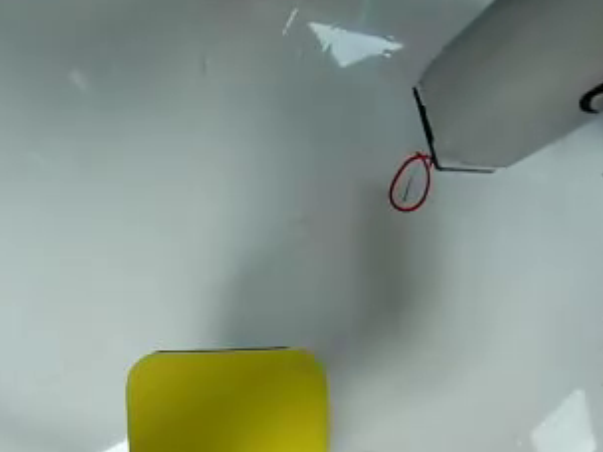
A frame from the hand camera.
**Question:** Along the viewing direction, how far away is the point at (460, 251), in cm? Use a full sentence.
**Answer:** Looking through the camera, the point at (460, 251) is about 22.3 cm away.

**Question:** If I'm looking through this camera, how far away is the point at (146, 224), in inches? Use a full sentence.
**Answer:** The depth of the point at (146, 224) is 7.8 in.

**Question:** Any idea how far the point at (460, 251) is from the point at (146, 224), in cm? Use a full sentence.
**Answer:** The distance from the point at (460, 251) to the point at (146, 224) is 16.7 cm.

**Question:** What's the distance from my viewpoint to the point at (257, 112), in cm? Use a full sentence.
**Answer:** The point at (257, 112) is at a depth of 22.2 cm.

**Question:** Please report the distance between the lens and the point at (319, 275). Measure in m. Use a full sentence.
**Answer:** The point at (319, 275) sits 0.206 m from the camera.

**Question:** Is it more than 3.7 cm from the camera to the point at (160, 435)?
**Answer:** Yes.

